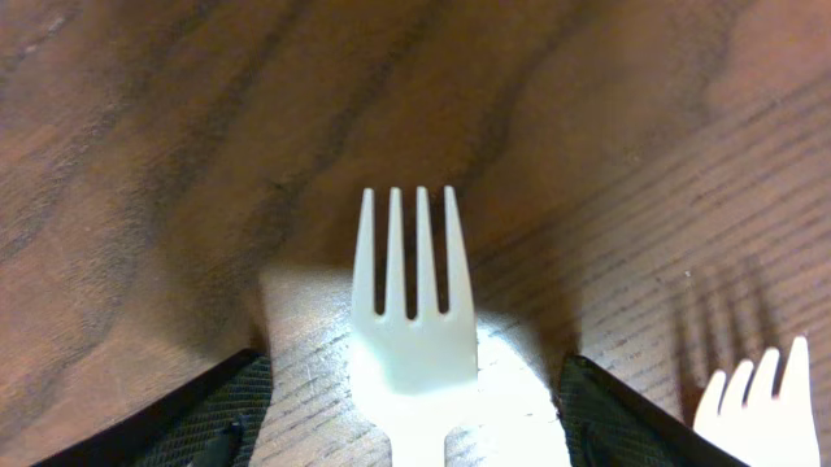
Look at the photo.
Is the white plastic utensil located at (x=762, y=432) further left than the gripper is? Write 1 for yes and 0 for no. 0
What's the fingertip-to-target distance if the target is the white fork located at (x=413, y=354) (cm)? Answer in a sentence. From the end effector fingertips to the white fork located at (x=413, y=354) it is 1.3 cm.
